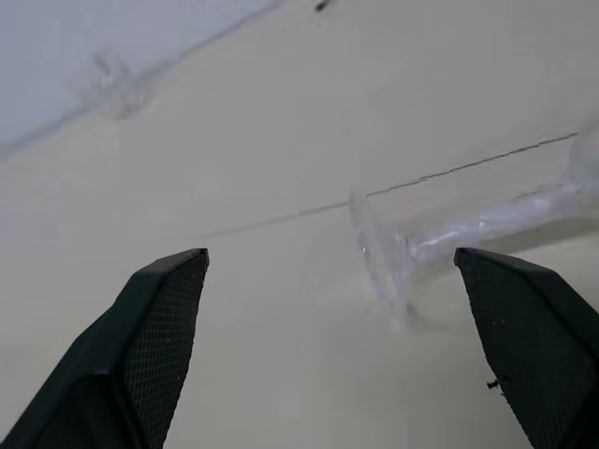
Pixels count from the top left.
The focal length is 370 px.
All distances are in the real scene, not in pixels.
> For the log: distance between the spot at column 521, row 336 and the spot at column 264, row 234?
20 centimetres
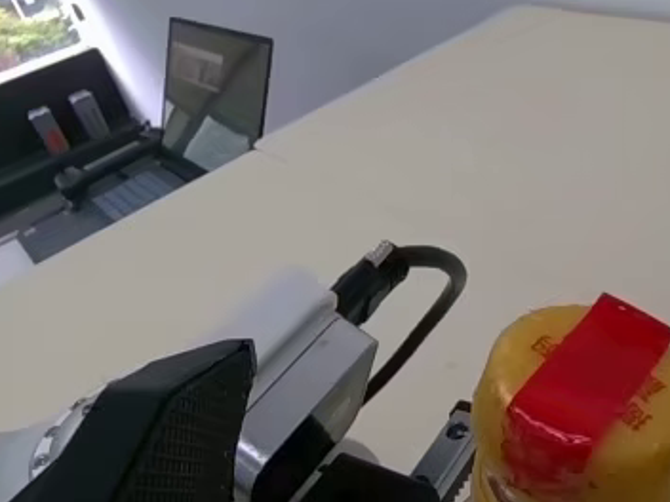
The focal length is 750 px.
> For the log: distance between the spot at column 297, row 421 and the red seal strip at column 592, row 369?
9 centimetres
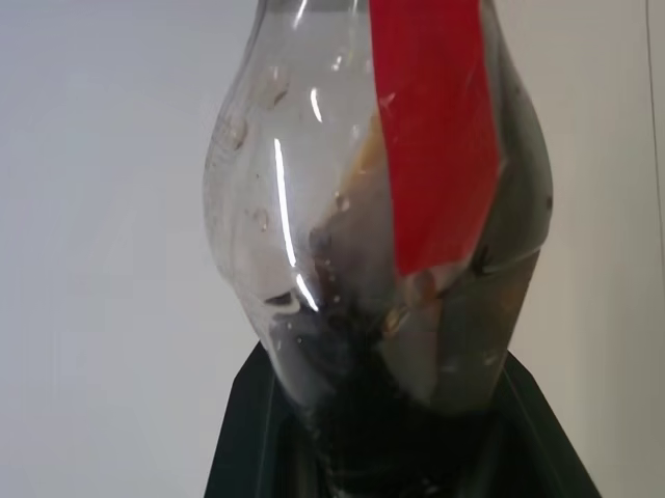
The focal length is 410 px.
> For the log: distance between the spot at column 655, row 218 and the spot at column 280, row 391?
24 centimetres
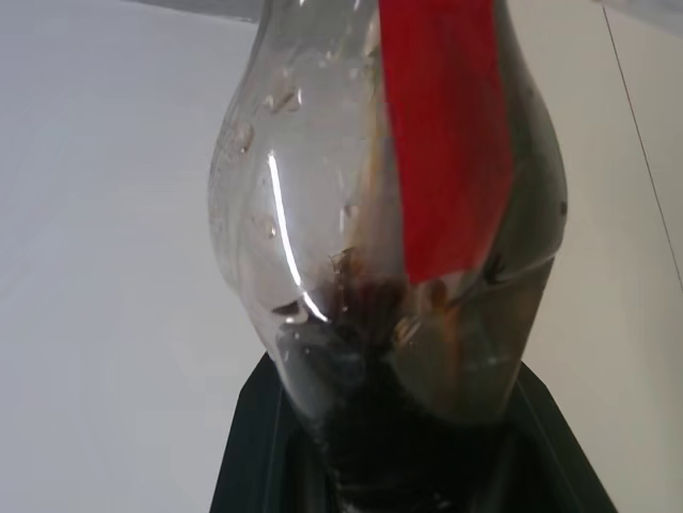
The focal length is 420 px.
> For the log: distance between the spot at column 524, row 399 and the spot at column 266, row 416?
4 centimetres
